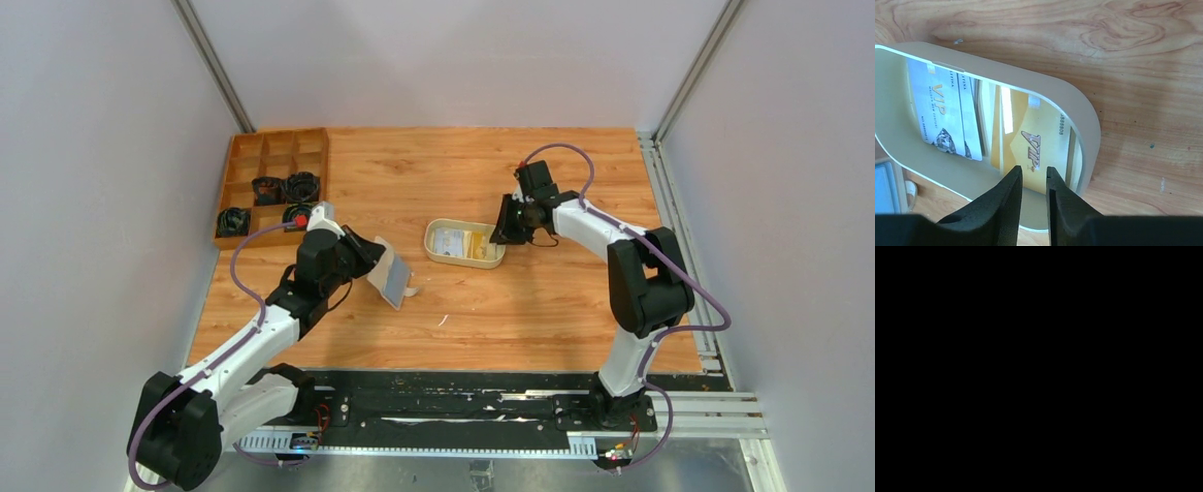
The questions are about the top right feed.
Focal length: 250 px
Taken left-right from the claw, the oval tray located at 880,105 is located 14cm to the left.
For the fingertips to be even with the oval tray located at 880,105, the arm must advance 8cm.
